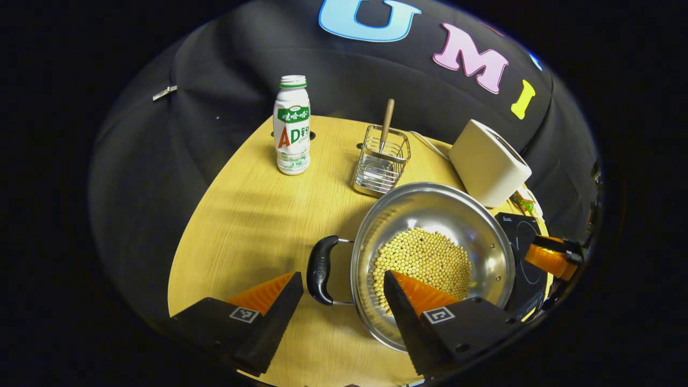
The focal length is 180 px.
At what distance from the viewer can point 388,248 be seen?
0.732ft

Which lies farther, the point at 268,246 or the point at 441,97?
the point at 441,97

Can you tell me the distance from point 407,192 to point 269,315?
217 mm

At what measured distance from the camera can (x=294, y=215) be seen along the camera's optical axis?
0.789 feet

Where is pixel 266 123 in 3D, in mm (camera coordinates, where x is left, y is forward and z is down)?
(224, 429, -243)

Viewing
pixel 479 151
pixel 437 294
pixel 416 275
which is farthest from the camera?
pixel 479 151

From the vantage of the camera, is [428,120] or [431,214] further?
[428,120]

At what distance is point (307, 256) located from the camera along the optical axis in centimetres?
20.3

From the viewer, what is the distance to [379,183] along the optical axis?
0.889ft

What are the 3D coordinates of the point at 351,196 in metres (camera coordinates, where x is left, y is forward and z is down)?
(-0.014, 0.278, 0.001)

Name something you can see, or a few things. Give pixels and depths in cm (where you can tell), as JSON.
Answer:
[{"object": "side handle", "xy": [321, 270]}, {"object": "desk", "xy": [253, 215], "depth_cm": 23.0}]

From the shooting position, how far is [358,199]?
0.276m

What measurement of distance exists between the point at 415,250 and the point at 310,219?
163 mm

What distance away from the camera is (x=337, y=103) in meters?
0.515

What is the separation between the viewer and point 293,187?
0.277 meters

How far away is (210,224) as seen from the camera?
204 mm

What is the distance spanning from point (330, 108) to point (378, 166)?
1.322 feet

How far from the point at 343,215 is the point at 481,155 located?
347 mm
